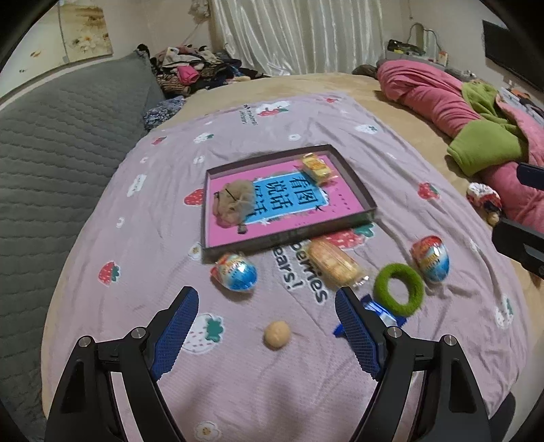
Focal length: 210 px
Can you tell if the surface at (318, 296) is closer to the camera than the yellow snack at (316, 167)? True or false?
true

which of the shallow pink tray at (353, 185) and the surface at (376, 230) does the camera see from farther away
The shallow pink tray at (353, 185) is farther.

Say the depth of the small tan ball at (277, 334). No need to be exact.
The camera is 23 cm from the small tan ball at (277, 334).

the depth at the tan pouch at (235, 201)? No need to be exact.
It's 38 cm away.

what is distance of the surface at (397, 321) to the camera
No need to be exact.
I'd say 21 cm.

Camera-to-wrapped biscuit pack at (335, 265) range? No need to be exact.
27 cm.

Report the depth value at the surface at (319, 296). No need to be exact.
The camera is 28 cm from the surface at (319, 296).

